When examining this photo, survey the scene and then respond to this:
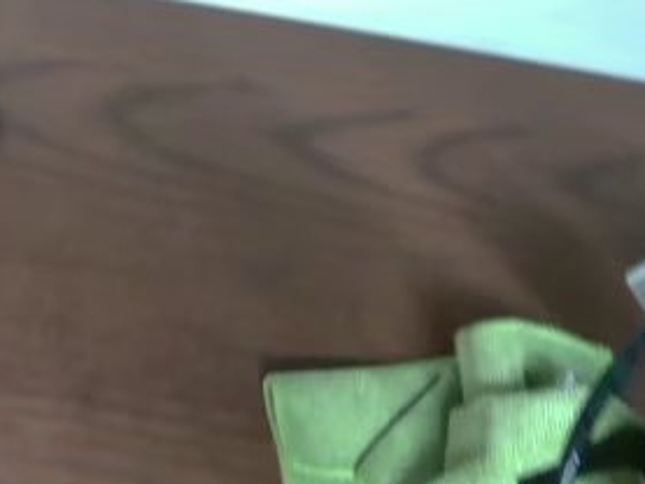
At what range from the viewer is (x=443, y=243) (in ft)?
1.57

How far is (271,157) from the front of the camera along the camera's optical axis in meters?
0.47

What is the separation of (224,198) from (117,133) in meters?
0.07

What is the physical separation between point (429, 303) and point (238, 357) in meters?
0.12

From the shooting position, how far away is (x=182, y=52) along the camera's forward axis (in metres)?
0.49

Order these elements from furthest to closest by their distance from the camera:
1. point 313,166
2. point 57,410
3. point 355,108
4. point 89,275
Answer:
point 355,108 → point 313,166 → point 89,275 → point 57,410

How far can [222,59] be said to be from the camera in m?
0.50

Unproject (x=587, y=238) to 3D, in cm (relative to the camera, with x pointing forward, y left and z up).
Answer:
(51.5, -17.2, 0.2)

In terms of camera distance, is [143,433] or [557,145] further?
[557,145]

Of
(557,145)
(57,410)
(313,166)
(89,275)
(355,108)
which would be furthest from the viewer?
(557,145)

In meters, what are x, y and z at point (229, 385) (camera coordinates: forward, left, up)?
(0.391, 0.050, -0.075)

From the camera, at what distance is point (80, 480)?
0.35 m

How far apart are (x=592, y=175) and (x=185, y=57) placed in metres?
0.29

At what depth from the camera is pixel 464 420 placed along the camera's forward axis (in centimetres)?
35.8

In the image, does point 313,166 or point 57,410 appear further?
point 313,166

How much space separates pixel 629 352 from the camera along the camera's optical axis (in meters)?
0.27

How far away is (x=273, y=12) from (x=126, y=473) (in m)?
0.34

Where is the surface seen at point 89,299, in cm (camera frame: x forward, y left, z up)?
(39.0, 12.4, -3.0)

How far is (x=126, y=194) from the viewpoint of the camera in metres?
0.43

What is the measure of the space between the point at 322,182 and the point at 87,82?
157 mm

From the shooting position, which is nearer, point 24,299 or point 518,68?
point 24,299

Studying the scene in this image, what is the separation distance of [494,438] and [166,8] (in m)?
0.34

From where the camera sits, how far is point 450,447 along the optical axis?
369 millimetres
